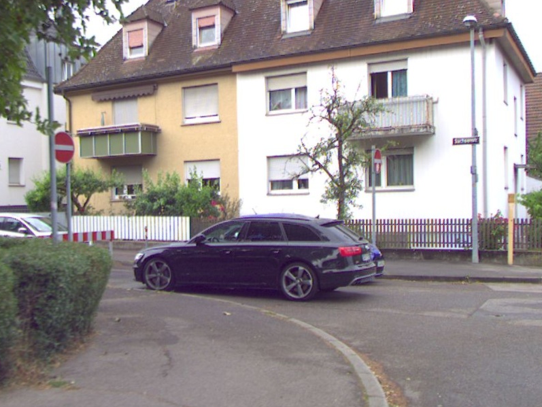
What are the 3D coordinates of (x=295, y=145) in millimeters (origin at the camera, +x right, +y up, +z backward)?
(817, 2036, -24935)

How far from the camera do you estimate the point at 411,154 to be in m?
23.7

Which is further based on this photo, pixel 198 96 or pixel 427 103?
pixel 198 96

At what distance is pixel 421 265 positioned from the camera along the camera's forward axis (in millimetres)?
17431

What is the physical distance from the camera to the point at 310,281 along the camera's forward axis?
11957 millimetres

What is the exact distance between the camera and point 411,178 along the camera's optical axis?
23.7 m

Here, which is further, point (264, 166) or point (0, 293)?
point (264, 166)

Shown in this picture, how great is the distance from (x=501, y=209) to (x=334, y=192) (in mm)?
5200

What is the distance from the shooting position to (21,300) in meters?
5.54

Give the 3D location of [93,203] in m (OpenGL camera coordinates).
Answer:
(-7.77, 0.02, -28.82)

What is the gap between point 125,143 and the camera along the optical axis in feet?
87.3

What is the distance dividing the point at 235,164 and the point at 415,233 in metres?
7.10

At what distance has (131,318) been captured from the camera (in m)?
8.57

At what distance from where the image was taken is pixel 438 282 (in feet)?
50.5

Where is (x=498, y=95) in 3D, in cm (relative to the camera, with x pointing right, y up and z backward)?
(693, 320, -2215)

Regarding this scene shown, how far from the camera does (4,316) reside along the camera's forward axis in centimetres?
495

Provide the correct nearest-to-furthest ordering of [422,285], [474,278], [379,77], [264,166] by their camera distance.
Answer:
[422,285] < [474,278] < [264,166] < [379,77]

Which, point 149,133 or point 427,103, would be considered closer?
point 427,103

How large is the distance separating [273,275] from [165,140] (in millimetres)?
16041

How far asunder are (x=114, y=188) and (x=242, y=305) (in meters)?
19.6

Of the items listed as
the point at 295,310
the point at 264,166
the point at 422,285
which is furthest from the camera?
the point at 264,166

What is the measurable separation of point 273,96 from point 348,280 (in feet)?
48.7

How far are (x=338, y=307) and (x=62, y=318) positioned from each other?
237 inches
